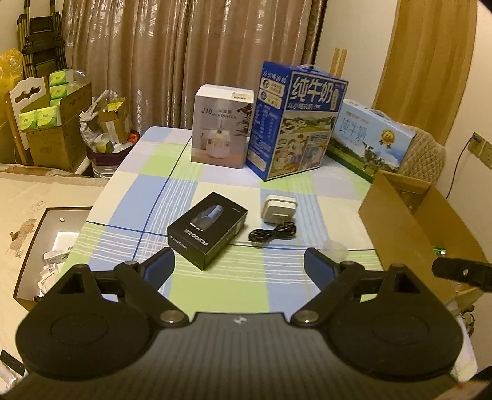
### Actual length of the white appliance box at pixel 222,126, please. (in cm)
20.3 cm

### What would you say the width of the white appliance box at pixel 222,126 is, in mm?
136 mm

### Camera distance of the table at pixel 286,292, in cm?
33.8 cm

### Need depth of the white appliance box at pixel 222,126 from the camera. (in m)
0.525 m

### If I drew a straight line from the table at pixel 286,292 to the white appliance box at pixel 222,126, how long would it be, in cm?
38.6 cm

